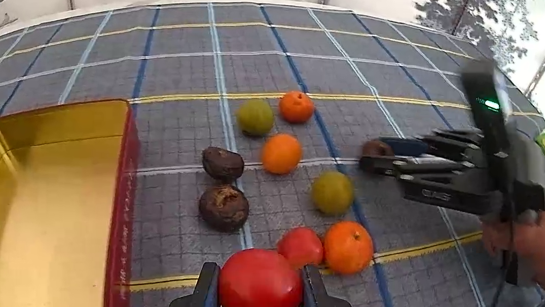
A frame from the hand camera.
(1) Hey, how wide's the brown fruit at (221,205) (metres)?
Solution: Close to 0.039 metres.
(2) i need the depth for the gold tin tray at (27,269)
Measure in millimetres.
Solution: The depth is 203 millimetres.
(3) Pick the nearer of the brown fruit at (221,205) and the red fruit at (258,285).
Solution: I'd say the red fruit.
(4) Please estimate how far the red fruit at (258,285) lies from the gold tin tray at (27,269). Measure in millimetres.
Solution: About 220 millimetres apart.
